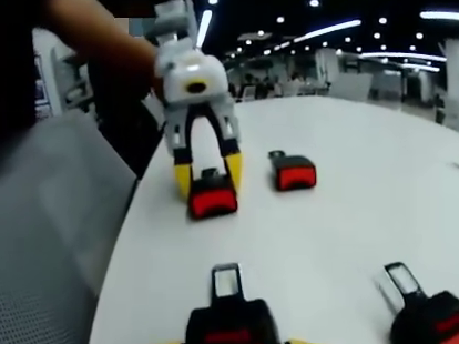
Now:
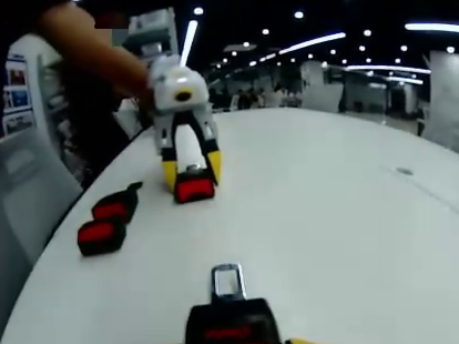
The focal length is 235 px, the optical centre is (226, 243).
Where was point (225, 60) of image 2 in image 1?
[239, 49]
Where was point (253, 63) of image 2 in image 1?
[267, 52]
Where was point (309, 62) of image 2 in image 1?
[324, 50]
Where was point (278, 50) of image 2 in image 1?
[293, 38]
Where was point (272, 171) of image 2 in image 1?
[350, 161]
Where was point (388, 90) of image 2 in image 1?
[403, 77]
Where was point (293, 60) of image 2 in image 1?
[307, 48]
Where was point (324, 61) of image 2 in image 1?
[338, 49]
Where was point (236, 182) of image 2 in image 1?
[324, 171]
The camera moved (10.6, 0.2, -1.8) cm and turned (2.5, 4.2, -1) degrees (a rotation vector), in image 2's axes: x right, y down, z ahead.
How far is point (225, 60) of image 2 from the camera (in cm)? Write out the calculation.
Same point in image 1: (239, 49)
Lens distortion: too large to triangulate
Estimated depth ≈ 467.6 cm
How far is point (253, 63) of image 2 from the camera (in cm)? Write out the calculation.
Same point in image 1: (267, 52)
Lens distortion: too large to triangulate
Estimated depth ≈ 465.4 cm
